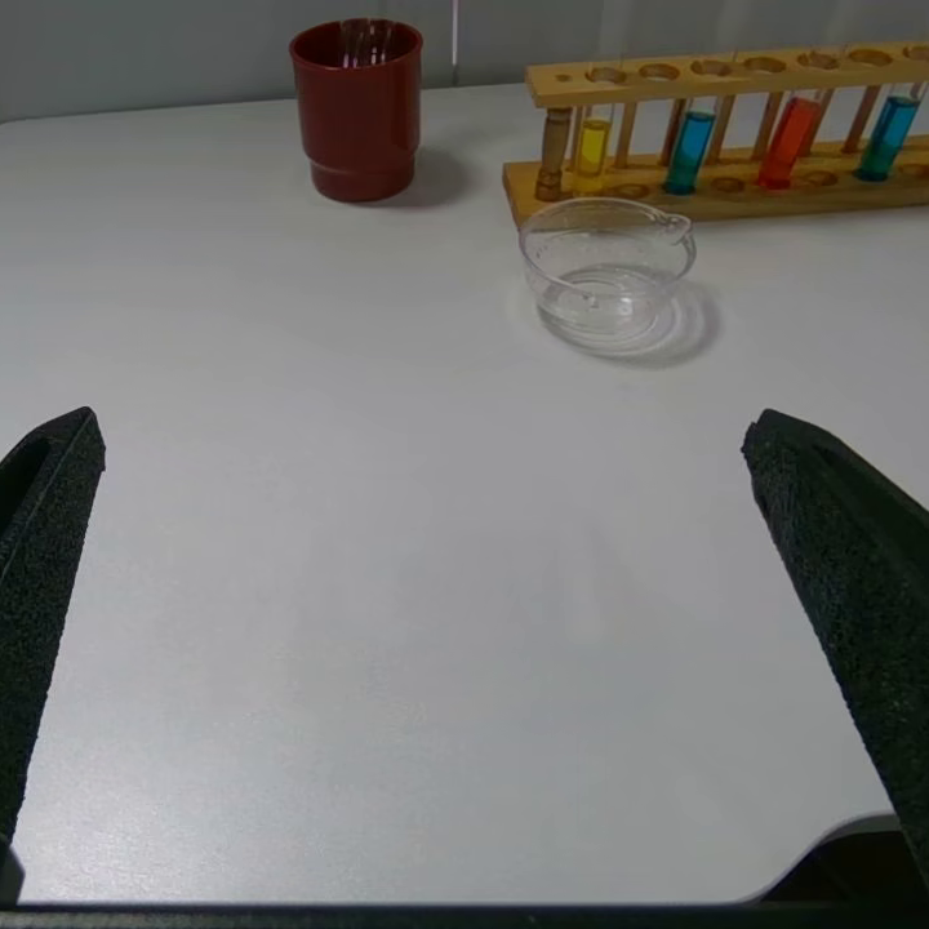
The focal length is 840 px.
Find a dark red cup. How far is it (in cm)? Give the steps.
Pixel: (358, 101)
Edge pixels: (299, 110), (418, 113)
Size in the image = sqrt((418 - 299)^2 + (113 - 110)^2) = 119 px
Real size ≈ 7.3 cm
Distance from the camera = focal length * real size / size in the image = 840 * 7.3 / 119 = 51.5 cm
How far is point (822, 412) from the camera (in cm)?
38.8
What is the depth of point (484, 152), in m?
0.575
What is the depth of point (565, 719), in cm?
28.9
